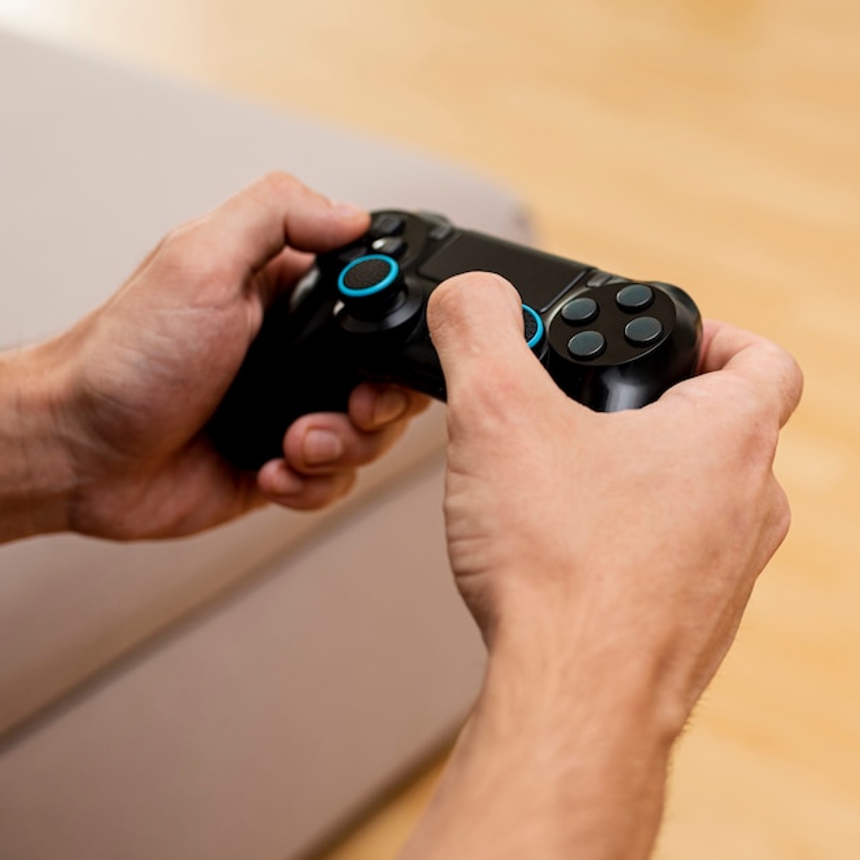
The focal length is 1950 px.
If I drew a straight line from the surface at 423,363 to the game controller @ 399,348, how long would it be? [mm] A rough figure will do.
about 11 millimeters
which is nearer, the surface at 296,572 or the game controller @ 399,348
the game controller @ 399,348
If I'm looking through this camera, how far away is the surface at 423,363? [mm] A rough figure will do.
about 619 millimeters
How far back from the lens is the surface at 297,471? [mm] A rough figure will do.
about 705 millimeters
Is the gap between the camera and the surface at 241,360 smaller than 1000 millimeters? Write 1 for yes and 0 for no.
1
